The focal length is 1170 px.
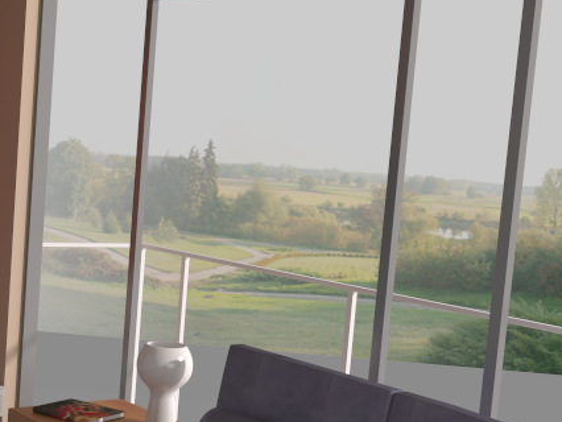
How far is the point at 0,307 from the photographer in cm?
645

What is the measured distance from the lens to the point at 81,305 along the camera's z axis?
23344 mm

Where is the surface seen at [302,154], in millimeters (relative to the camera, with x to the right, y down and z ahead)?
(413, -1095, 23315)

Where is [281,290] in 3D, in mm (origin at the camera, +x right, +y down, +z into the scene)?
(8, 1598, 23462)

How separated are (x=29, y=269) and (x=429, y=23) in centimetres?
1780

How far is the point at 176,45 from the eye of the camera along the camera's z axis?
23120mm

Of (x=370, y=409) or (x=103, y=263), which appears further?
(x=103, y=263)

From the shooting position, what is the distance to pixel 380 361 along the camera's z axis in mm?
4413

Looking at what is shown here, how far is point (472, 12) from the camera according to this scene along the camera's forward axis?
23271 mm

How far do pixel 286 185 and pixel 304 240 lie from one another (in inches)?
45.3

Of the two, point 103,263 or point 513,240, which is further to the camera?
point 103,263

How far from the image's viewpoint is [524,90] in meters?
4.01

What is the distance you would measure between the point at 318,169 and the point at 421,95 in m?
2.43

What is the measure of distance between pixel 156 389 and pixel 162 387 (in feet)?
0.13

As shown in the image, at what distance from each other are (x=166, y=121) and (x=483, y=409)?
1949 centimetres

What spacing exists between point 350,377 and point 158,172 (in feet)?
64.0

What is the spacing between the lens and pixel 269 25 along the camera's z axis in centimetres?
2316

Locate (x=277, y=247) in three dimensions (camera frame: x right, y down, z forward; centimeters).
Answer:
(-7, 73, 2341)

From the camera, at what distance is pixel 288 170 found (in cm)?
2333

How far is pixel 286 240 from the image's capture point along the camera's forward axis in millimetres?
23398

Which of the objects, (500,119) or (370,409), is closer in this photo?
(370,409)
